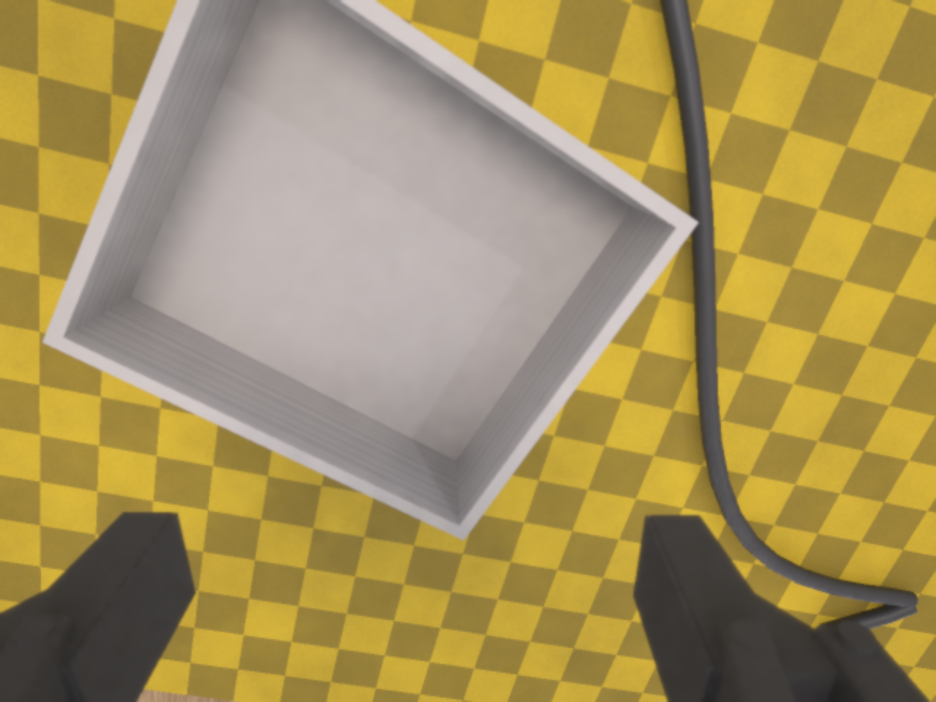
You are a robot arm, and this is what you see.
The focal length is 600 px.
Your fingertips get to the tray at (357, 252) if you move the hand 2.3 centimeters left, 3.7 centimeters up and 8.9 centimeters forward.
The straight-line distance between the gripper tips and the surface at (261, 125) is 12.4 centimeters.
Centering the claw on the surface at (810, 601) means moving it 15.1 centimeters right and 11.1 centimeters down.
